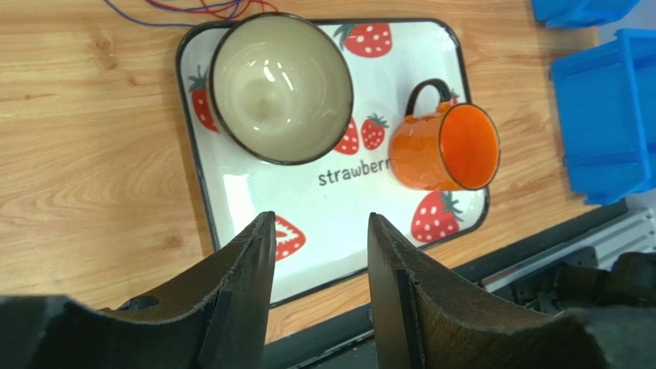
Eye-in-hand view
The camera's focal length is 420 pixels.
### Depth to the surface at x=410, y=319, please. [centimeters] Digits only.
7.6

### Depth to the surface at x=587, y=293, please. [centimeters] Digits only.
56.1

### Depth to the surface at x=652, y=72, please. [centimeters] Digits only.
64.6

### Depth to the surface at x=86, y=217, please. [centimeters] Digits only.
33.2

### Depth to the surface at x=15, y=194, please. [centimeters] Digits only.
30.9

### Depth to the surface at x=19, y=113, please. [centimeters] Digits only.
31.2

